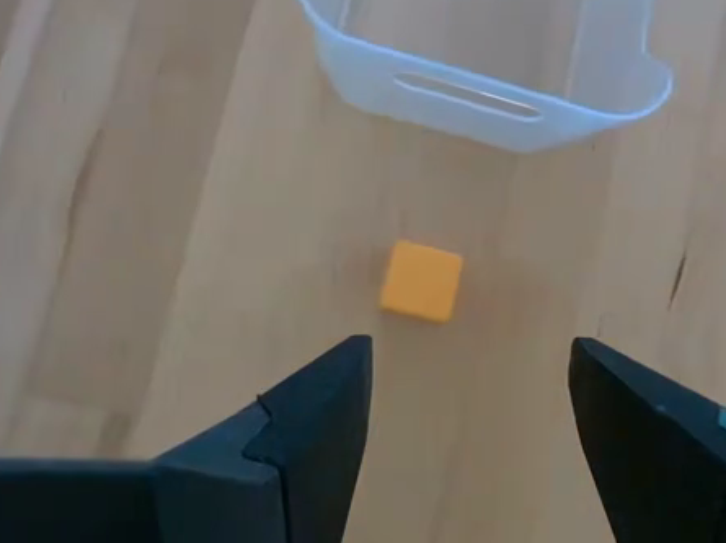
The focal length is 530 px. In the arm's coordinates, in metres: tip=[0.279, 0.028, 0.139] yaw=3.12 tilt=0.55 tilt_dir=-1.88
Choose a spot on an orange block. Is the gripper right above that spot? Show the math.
Orange block: pixel (421, 284)
Going straight down, the gripper lands at: (395, 364)
Error right in the image ~ 0.007 m
Error up in the image ~ 0.033 m
Image right, in the arm's axes = (cos(yaw), sin(yaw)) = (cos(3.12), sin(3.12)) = (-1.000, 0.022)
Image up, in the arm's axes = (-sin(yaw), cos(yaw)) = (-0.022, -1.000)
Move = error right * image right + error up * image up = 0.007 * (-1.000, 0.022) + 0.033 * (-0.022, -1.000) = (-0.008, -0.033) m
New position = tip + move = (0.279, 0.028) + (-0.008, -0.033) = (0.271, -0.005) m
Length of the move = sqrt((-0.008)**2 + (-0.033)**2) = 0.034 m
Lined up (within 0.02 m)? 0.034 >= 0.02, so no
